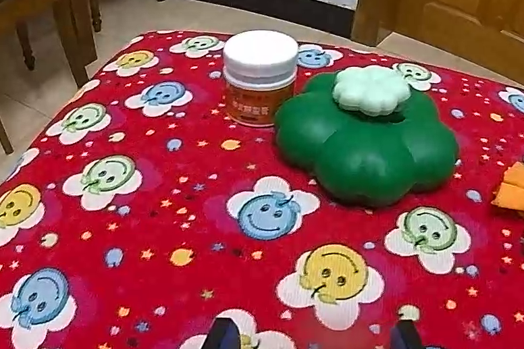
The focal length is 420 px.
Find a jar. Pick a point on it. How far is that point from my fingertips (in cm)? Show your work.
Where the fingertips would meet: pixel (319, 331), depth ~ 13.1 cm
Jar: pixel (259, 77), depth ~ 20.1 cm
Forward = object depth - fingertip depth = 20.1 - 13.1 = 7.0 cm
Right of the fingertips ~ -3.1 cm
Down from the fingertips ~ -10.9 cm
Distance = sqrt(forward**2 + right**2 + down**2) = sqrt(7.0**2 + (-3.1)**2 + (-10.9)**2) = 13.3 cm
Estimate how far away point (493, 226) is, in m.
0.194
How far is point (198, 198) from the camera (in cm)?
18.5
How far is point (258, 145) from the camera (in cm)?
21.4
